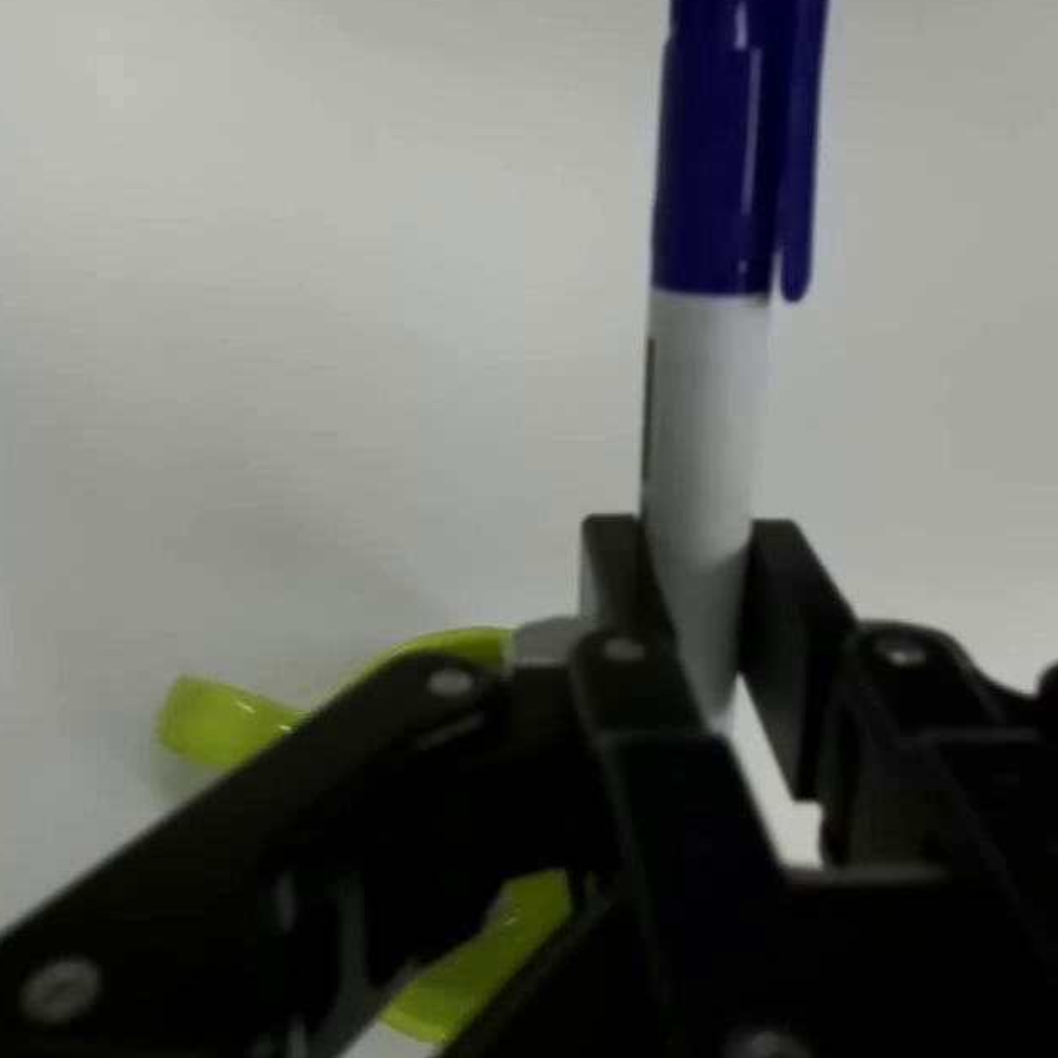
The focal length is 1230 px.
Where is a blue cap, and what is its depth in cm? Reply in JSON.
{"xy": [749, 7], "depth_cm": 13.6}
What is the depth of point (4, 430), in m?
0.362
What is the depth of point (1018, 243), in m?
0.397
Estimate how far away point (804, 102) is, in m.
0.141
